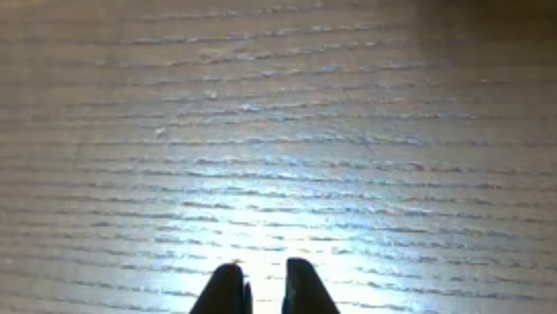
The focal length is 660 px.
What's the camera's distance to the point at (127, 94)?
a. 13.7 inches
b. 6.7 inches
b

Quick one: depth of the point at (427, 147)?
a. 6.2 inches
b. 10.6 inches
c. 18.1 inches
a

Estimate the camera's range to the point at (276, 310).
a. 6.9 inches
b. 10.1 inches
a

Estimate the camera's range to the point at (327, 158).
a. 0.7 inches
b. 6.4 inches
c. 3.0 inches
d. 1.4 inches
b

